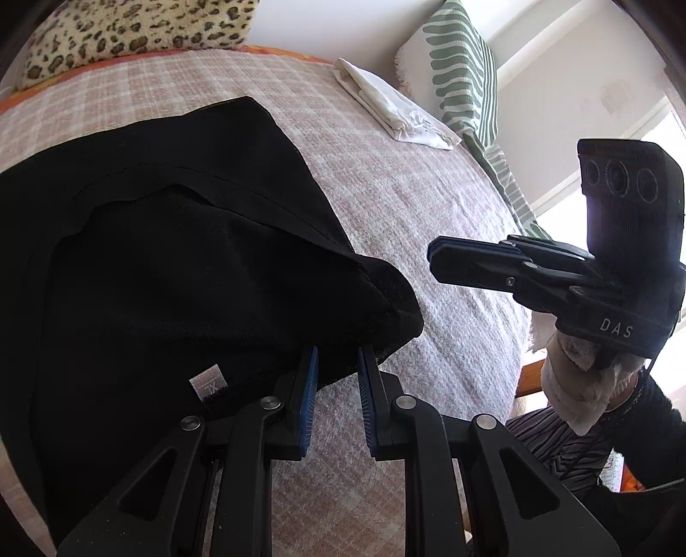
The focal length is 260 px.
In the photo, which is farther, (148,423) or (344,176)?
(344,176)

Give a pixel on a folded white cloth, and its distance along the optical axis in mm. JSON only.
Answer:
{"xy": [395, 107], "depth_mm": 313}

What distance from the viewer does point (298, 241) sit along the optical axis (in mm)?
127

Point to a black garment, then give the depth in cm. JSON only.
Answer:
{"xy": [172, 266], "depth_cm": 9.0}

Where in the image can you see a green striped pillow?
(459,69)

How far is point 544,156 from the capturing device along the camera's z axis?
93.1 cm

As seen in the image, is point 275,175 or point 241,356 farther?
point 275,175

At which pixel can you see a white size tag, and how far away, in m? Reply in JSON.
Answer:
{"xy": [209, 380], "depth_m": 0.091}

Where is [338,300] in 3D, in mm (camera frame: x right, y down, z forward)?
(0, 8, 129)

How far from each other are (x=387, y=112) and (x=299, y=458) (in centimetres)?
37.0

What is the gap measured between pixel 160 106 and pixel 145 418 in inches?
8.61

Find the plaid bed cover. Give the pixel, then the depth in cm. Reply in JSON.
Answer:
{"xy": [407, 214], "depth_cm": 22.3}

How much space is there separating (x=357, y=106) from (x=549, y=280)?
326mm

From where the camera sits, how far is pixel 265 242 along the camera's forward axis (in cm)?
12.0

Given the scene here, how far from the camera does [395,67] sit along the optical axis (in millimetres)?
535

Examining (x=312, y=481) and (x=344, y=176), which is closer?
(x=312, y=481)

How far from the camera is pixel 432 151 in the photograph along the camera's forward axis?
1.198 feet

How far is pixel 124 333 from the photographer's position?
7.5cm

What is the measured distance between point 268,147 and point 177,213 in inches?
3.09

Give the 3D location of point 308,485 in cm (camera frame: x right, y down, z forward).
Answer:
(-1.4, 9.2, 9.5)

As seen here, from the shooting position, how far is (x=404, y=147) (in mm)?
307

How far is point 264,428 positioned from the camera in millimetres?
66
